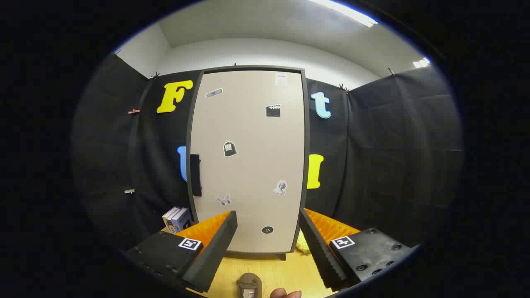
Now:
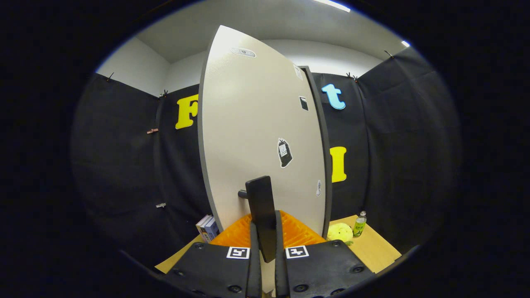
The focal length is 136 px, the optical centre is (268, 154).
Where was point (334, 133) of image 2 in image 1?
[315, 140]
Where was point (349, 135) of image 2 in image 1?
[328, 144]
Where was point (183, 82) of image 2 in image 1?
[177, 67]
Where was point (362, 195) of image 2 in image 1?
[333, 205]
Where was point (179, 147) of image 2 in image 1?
[156, 131]
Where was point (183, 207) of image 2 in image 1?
[152, 196]
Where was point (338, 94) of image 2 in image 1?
[326, 104]
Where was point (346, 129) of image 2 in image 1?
[326, 138]
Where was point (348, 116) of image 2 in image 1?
[331, 126]
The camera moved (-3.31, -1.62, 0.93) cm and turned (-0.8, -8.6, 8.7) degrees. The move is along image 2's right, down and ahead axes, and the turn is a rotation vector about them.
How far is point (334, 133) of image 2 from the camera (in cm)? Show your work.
Match in image 1: (315, 140)
Lens distortion: too large to triangulate
Depth ≈ 94.0 cm
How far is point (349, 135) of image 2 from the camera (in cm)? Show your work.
Match in image 1: (328, 144)
Lens distortion: too large to triangulate
Depth ≈ 93.4 cm
